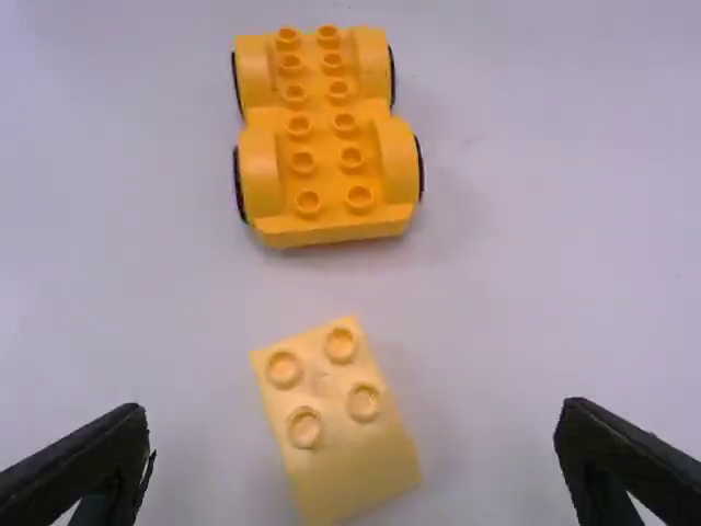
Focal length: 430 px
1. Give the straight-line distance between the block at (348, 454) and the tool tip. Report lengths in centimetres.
1.7
